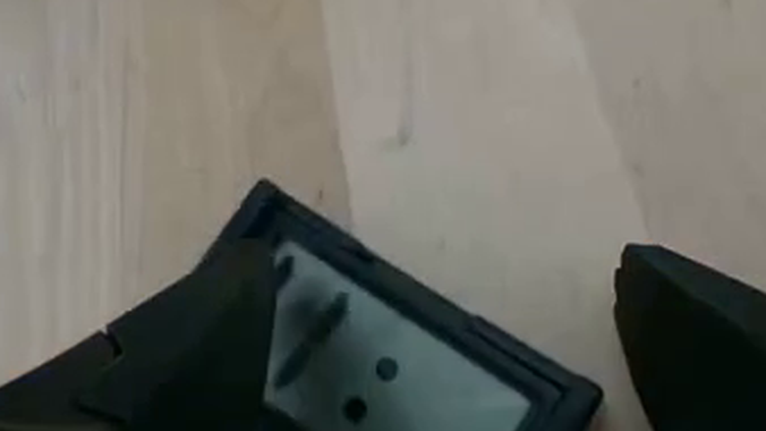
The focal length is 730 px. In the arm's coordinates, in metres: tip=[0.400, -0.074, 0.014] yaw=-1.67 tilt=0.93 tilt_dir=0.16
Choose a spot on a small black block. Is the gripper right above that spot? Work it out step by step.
Small black block: pixel (402, 398)
Where the gripper would land: (452, 281)
Error right in the picture ≈ -0.008 m
Error up in the picture ≈ -0.018 m
Picture right, in the arm's axes = (cos(yaw), sin(yaw)) = (cos(-1.67), sin(-1.67)) = (-0.099, -0.995)
Picture up, in the arm's axes = (-sin(yaw), cos(yaw)) = (0.995, -0.099)
Move = error right × picture right + error up × picture up = -0.008 × (-0.099, -0.995) + (-0.018) × (0.995, -0.099) = (-0.017, 0.010) m
Goal = tip + move = (0.400, -0.074) + (-0.017, 0.010) = (0.383, -0.064) m
Length of the move = √((-0.017)² + 0.010²) = 0.01972 m
Lined up (within 0.02 m)? 0.01972 < 0.02, so yes
